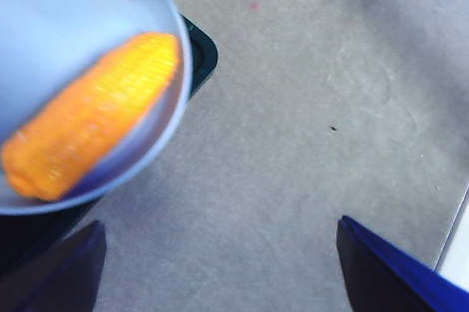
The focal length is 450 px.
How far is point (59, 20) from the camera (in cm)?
32.2
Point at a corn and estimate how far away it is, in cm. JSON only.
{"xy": [81, 126], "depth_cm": 27.8}
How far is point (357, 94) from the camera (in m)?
0.42
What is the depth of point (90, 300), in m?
0.11
